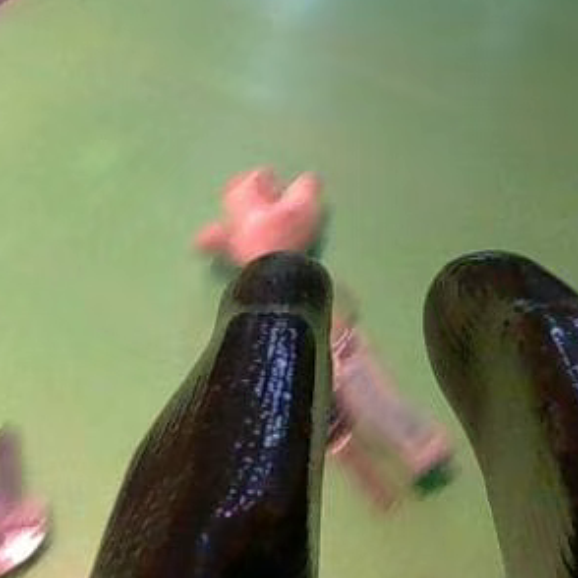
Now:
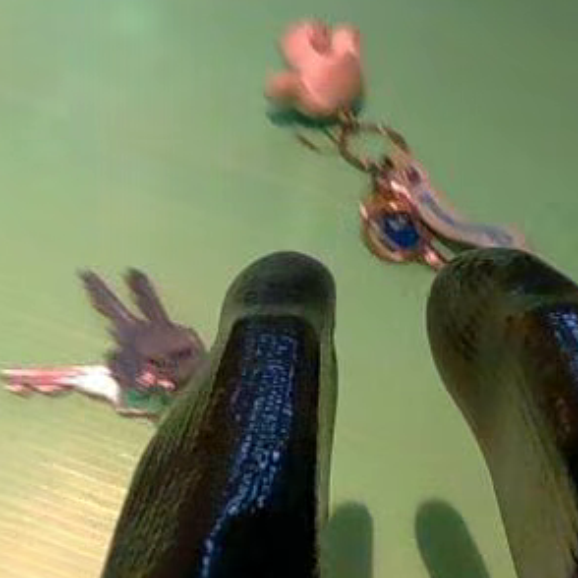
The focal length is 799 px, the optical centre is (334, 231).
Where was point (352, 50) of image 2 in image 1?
[309, 199]
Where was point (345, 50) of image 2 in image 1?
[299, 198]
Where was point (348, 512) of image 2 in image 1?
out of view
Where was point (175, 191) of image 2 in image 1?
[82, 342]
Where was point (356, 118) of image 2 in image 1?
hidden
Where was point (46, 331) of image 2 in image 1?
out of view
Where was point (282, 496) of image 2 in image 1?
on the gripper
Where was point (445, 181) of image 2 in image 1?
[392, 354]
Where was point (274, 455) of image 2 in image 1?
on the gripper
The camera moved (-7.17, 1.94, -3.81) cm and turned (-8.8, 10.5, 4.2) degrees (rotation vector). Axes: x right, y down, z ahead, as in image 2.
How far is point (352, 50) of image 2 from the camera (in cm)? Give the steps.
In image 1: (309, 199)
Lens distortion: small
With the camera's turn undone = (309, 199) rotated by (8.8, -10.5, -4.2) degrees = (151, 79)
Parallax in x = 151 − 352 = -201 px
Pixels from centre = 151 − 334 = -183 px
Depth = (focal length × move right − pixels from centre × move ahead) / parallax = (799 × (-7.17) − (-183) × (-3.81)) / (-201) = (-5728.83 − 697.23) / (-201) = -6426.06 / (-201) = 32.0 cm
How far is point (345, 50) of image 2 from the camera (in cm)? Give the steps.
In image 1: (299, 198)
Lens distortion: small
With the camera's turn undone = (299, 198) rotated by (8.8, -10.5, -4.2) degrees = (140, 79)
Parallax in x = 140 − 345 = -205 px
Pixels from centre = 140 − 334 = -194 px
Depth = (focal length × move right − pixels from centre × move ahead) / parallax = (799 × (-7.17) − (-194) × (-3.81)) / (-205) = (-5728.83 − 739.14) / (-205) = -6467.97 / (-205) = 31.6 cm
